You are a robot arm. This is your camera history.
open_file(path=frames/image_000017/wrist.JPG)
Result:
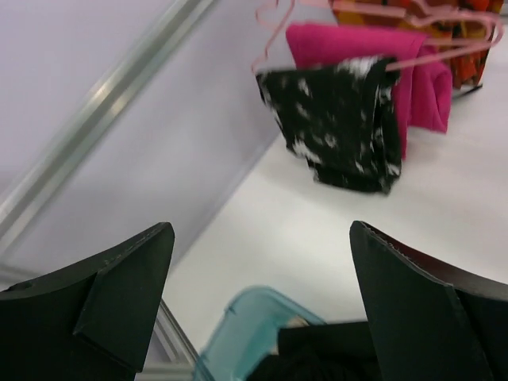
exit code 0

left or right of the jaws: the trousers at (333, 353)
Right.
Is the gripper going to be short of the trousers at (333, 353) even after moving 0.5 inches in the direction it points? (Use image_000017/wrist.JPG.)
Yep.
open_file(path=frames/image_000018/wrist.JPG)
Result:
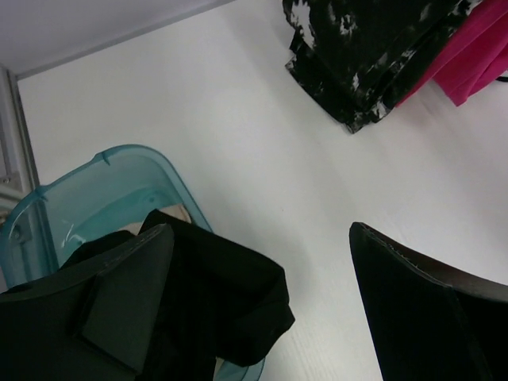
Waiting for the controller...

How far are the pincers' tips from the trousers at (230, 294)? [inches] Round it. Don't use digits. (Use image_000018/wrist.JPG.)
Nine inches.
